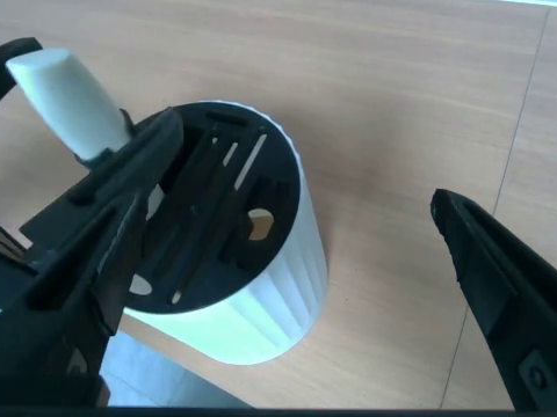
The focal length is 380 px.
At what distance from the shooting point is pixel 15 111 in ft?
2.110

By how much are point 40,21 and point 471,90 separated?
2.772 feet

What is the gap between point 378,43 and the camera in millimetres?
556

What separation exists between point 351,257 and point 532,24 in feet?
1.354

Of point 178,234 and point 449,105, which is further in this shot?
point 449,105

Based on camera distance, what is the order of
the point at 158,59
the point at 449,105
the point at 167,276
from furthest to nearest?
the point at 158,59 > the point at 449,105 > the point at 167,276

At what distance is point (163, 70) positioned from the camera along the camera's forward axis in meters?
0.619

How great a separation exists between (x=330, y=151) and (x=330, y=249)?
0.132 meters

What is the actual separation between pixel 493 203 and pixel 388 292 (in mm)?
152

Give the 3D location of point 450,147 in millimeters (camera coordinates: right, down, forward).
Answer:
(201, -71, 451)

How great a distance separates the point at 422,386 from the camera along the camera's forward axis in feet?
1.123

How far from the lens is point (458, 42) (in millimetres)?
526

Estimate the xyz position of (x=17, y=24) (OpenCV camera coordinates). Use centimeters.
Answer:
(-56.6, -40.0, 79.1)

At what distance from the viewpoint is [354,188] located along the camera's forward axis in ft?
1.470

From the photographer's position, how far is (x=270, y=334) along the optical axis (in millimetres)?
293

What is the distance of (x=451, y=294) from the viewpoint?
37.5 cm

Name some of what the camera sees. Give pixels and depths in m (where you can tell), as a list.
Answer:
- holder (266, 302): 0.239 m
- handle (69, 99)

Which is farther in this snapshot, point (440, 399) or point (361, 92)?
point (361, 92)
